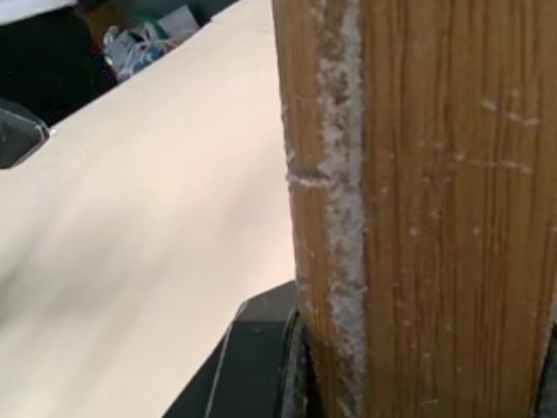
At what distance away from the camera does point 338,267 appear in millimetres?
66

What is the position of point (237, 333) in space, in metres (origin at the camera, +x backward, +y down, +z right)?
(-0.075, 0.014, -0.004)

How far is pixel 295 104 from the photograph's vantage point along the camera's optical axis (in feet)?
0.215

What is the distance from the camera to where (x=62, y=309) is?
328 mm

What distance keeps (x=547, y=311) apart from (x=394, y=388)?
0.059ft

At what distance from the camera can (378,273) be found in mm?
65

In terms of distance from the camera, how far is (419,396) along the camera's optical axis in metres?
0.071

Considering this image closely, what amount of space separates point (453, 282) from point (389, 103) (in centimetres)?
1.9

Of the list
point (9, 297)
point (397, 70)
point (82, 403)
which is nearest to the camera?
point (397, 70)

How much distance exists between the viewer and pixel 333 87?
0.202ft

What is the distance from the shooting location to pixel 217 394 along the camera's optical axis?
0.218 feet

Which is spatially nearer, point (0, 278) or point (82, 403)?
point (82, 403)

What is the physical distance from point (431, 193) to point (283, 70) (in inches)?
0.74

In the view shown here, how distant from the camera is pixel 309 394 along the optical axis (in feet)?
0.264

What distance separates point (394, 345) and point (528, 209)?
19 millimetres

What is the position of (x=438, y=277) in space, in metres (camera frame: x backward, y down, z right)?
(-0.065, 0.007, 0.016)

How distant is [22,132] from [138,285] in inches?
3.31

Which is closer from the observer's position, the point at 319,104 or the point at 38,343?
the point at 319,104

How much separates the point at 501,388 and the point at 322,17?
4.2cm

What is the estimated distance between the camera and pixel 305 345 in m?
0.077

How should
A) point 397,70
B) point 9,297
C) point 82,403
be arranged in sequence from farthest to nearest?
point 9,297, point 82,403, point 397,70

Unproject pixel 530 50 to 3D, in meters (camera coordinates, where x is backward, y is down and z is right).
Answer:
(-0.059, -0.014, 0.022)
